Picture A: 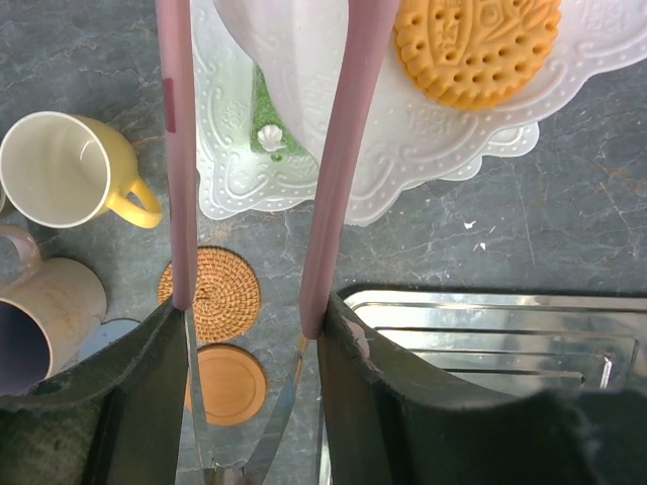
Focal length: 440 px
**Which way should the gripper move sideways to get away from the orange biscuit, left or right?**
left

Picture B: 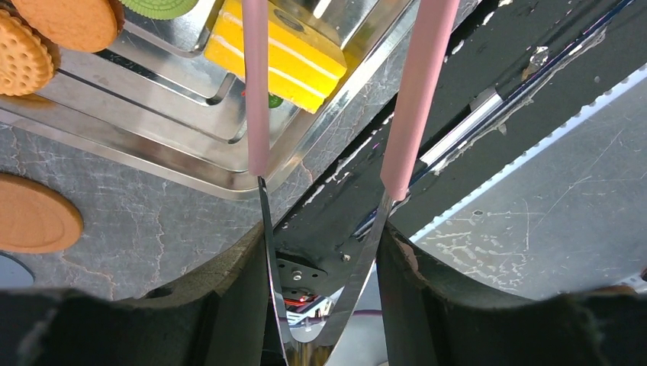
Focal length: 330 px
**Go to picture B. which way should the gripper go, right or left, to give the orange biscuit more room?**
right

